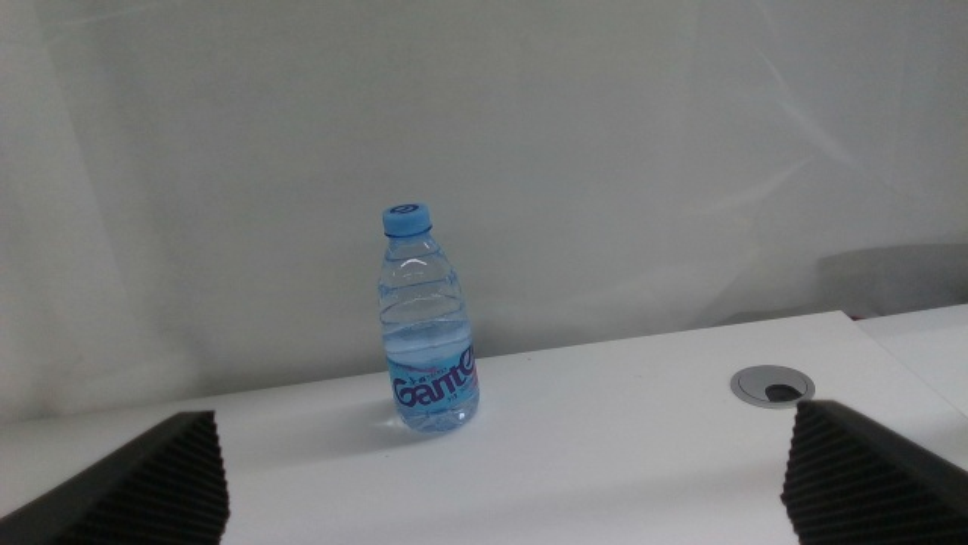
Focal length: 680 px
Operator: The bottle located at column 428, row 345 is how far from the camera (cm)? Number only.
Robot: 48.5
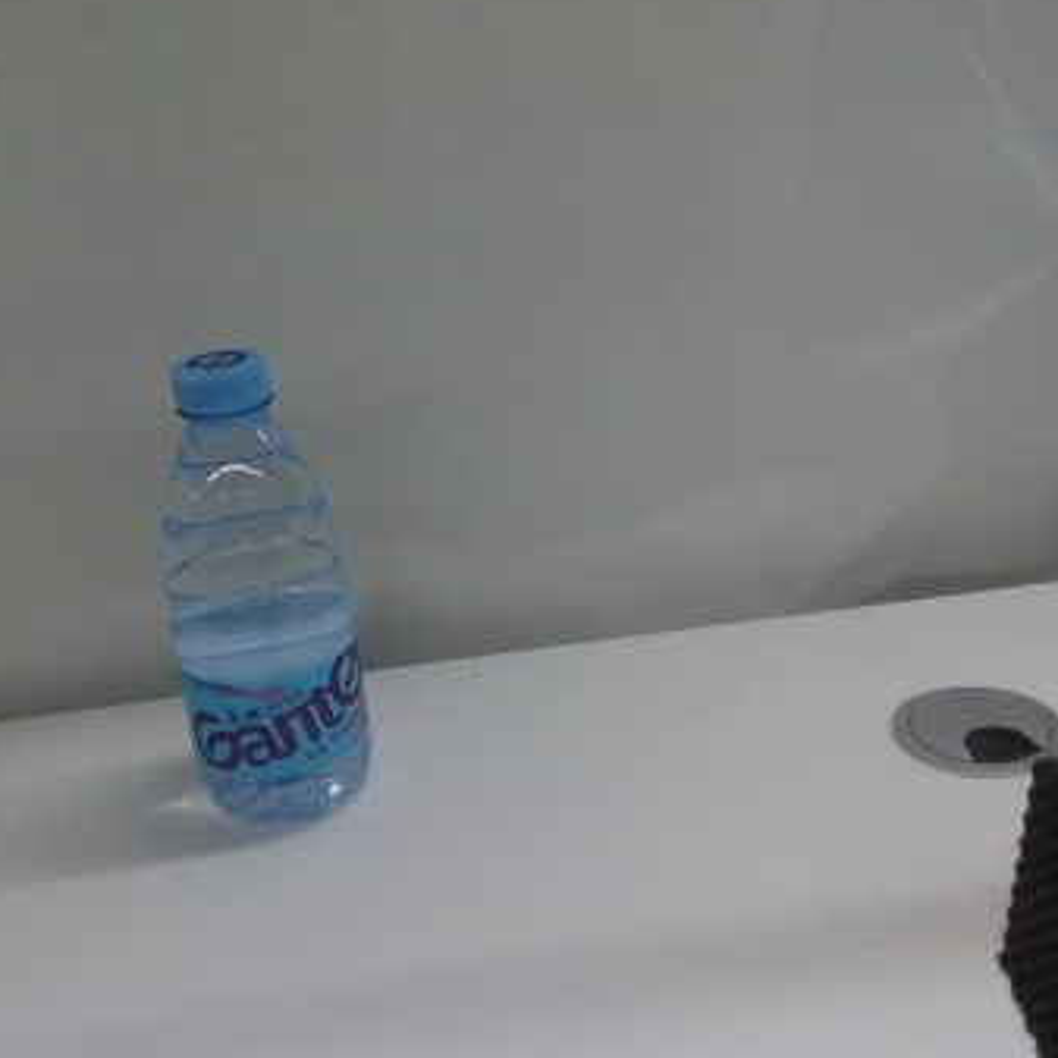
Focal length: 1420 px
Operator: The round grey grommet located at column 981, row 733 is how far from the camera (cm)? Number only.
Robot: 50.2
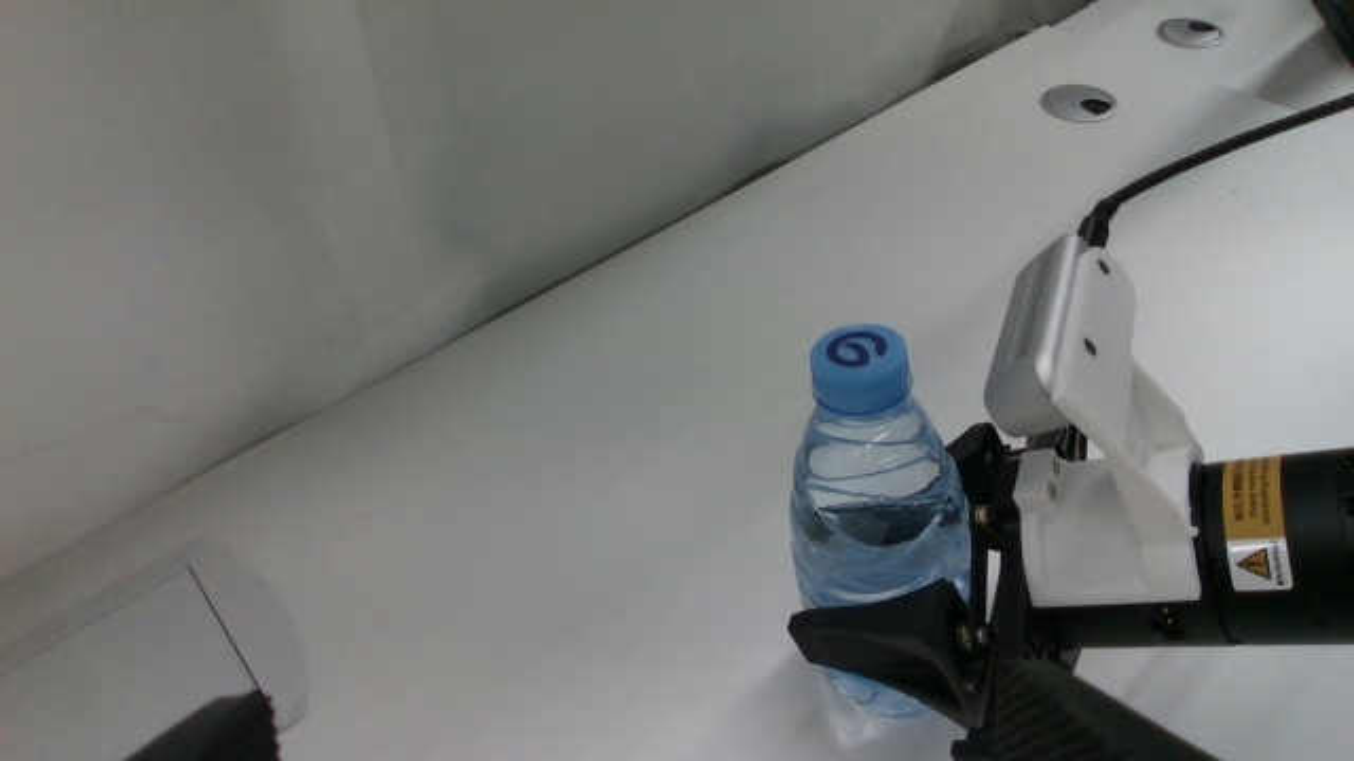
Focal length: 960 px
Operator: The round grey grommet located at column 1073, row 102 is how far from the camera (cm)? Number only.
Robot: 71.0
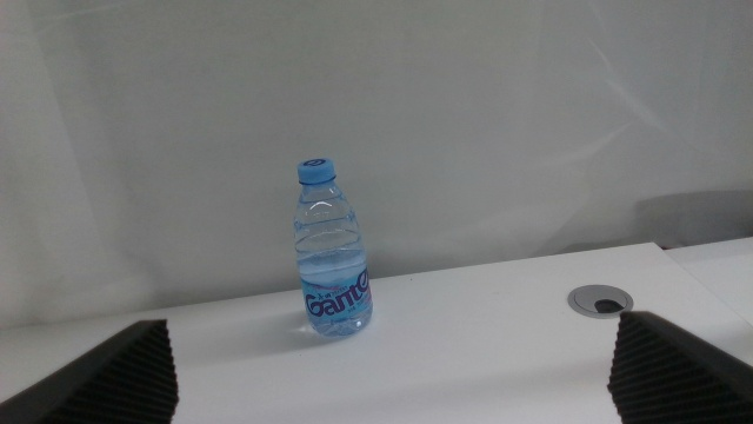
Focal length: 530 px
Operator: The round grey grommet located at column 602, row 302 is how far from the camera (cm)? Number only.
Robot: 50.3
